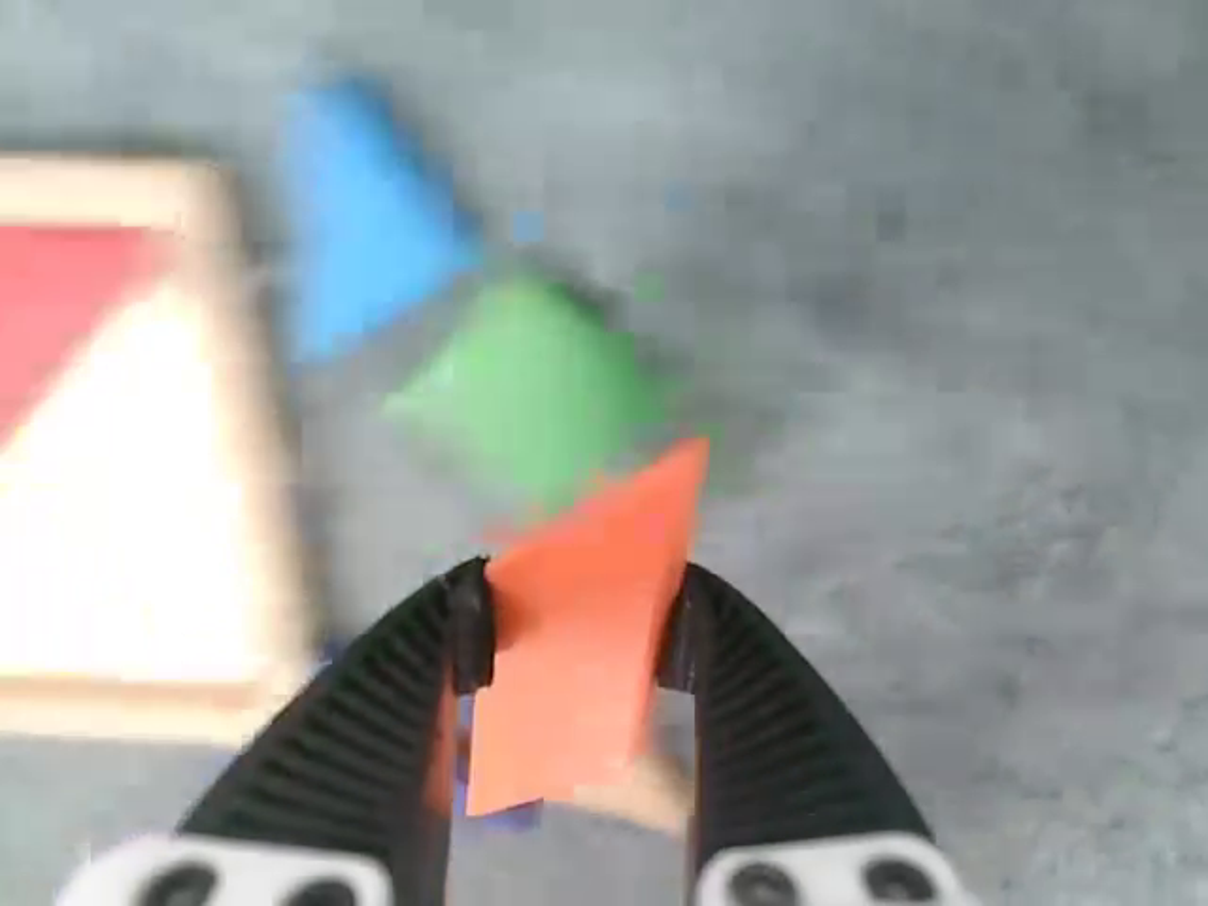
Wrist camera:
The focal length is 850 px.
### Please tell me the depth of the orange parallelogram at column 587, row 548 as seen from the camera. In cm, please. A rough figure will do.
12

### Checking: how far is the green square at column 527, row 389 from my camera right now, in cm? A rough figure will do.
16

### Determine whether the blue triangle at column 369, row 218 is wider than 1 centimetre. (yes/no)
Yes.

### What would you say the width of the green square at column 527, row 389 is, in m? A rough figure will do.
0.04

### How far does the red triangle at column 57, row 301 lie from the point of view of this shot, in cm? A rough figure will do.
15

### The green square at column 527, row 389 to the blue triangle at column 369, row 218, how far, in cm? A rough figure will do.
4

